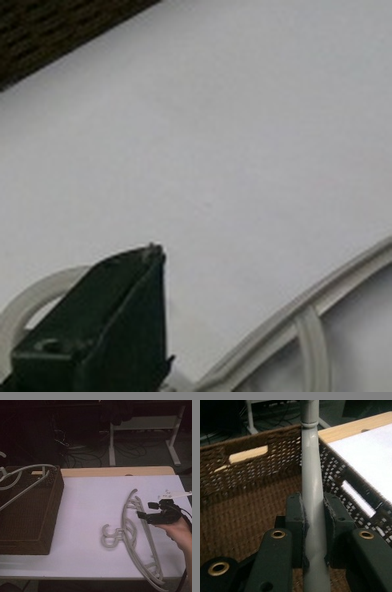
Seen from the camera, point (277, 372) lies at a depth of 216 millimeters.
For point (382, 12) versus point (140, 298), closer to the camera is point (140, 298).
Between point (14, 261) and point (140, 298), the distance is 226 millimeters.
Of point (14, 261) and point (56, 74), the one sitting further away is point (56, 74).
